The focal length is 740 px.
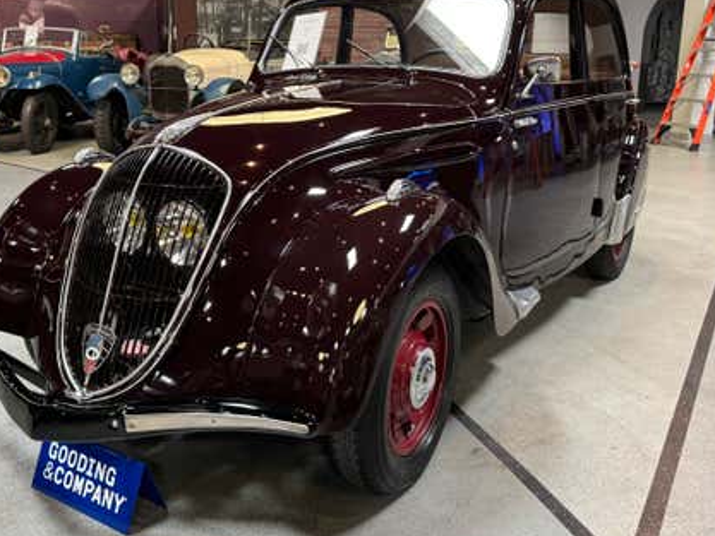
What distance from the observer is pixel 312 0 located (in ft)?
10.1

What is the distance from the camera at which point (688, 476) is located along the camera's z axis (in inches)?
89.5

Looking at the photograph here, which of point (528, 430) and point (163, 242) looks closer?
point (163, 242)

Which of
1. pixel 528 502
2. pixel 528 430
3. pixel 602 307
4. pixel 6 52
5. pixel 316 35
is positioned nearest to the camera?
pixel 528 502

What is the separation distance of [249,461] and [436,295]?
75cm

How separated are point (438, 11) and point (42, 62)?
6385 mm

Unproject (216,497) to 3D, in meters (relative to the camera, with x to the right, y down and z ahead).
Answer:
(-0.39, 0.63, 2.05)

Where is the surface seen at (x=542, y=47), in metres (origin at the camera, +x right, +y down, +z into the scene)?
(0.77, -0.92, 3.10)

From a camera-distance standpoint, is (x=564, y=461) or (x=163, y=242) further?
(x=564, y=461)

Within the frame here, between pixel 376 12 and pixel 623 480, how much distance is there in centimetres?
193

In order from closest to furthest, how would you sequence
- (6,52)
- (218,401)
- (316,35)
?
(218,401) → (316,35) → (6,52)

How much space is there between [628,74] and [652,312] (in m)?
1.21

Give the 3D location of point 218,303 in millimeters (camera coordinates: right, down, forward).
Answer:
(-340, 87, 1786)

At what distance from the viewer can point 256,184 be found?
1892 mm

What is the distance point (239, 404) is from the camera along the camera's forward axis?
1.68 meters

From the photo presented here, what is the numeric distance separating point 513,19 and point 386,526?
175 centimetres

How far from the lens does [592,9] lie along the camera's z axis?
331cm

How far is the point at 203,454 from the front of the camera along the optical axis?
2245mm

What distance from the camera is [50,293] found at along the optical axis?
80.8 inches

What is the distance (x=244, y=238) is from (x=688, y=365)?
2.04 meters

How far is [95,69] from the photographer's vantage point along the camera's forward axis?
846 cm

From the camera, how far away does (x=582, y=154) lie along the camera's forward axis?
3147 millimetres
